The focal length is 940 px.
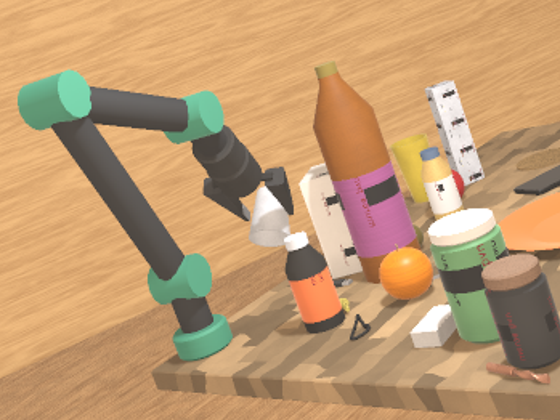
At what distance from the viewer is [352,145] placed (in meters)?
1.257

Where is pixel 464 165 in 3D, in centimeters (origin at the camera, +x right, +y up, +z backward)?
(32.4, 7.7, -163.6)

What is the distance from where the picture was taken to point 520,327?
895 millimetres

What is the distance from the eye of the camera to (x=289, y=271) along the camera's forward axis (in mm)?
1200

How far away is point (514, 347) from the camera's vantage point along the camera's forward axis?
90.7 cm

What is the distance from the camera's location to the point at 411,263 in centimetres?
117.9

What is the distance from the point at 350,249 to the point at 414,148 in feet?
0.999

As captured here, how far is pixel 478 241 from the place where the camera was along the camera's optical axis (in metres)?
0.971

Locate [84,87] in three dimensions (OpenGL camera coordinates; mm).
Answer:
(-237, 149, -1137)

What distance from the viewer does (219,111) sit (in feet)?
4.175

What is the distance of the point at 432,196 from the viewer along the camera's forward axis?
57.94 inches

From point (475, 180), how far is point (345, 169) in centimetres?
45.4

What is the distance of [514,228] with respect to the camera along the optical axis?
1294 mm

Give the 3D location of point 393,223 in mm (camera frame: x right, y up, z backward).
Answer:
(156, -19, -1285)
